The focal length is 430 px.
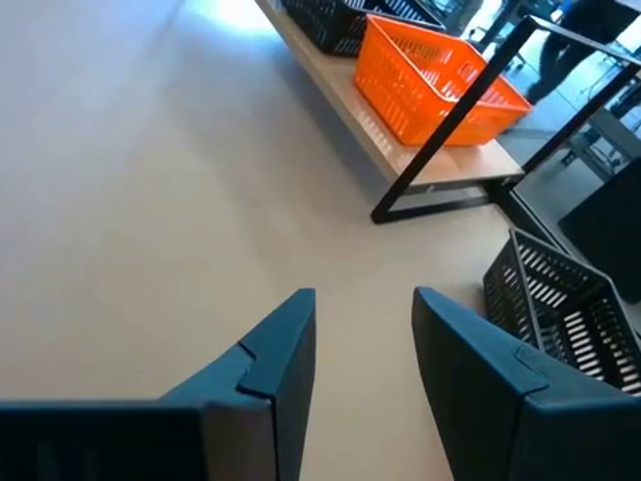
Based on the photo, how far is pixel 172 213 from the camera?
27.5 cm

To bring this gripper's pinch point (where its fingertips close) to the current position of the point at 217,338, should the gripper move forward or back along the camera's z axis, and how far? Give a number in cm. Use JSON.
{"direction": "forward", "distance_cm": 12.7}

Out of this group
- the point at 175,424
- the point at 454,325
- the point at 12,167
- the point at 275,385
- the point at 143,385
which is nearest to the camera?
the point at 175,424

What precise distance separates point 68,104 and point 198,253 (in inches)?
5.46

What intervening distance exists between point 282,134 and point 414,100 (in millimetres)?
113

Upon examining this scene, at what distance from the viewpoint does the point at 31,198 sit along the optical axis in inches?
9.58

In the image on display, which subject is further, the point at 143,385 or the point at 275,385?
the point at 143,385

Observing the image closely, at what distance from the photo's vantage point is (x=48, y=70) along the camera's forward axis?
30.7 centimetres

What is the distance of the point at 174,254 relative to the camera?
257 mm

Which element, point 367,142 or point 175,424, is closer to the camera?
point 175,424

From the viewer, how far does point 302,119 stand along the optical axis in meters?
0.396

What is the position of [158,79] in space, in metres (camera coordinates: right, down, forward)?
(-0.128, -0.127, 0.349)

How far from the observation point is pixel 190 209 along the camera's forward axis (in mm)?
283

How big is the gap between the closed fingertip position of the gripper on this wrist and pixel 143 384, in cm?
14.7

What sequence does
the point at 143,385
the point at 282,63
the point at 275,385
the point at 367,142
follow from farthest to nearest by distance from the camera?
the point at 282,63, the point at 367,142, the point at 143,385, the point at 275,385

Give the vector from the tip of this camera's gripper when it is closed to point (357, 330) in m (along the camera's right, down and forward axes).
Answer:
(0.008, 0.038, 0.167)

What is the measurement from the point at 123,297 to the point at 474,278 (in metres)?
0.263

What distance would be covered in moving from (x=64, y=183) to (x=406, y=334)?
0.752ft

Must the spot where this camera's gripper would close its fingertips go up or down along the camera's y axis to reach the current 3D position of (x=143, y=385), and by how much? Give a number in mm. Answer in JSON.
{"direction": "down", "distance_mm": 49}

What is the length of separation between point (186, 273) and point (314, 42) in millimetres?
257

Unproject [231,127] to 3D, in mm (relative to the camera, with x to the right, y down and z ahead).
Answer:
(-70, -89, 349)

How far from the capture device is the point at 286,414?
6.6cm

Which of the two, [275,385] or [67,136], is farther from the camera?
[67,136]

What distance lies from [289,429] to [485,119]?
1.158 feet

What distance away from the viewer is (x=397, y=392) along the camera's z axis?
260 millimetres

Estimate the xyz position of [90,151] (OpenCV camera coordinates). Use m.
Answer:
(-0.144, -0.056, 0.279)

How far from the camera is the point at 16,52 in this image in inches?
12.02
